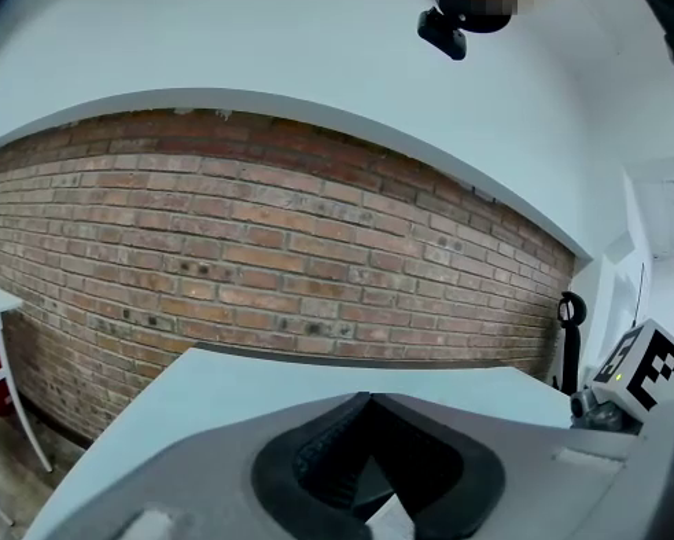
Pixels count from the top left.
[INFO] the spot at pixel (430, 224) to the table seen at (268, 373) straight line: 65 centimetres
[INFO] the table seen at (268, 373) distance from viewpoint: 46 centimetres
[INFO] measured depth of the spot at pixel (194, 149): 53 centimetres
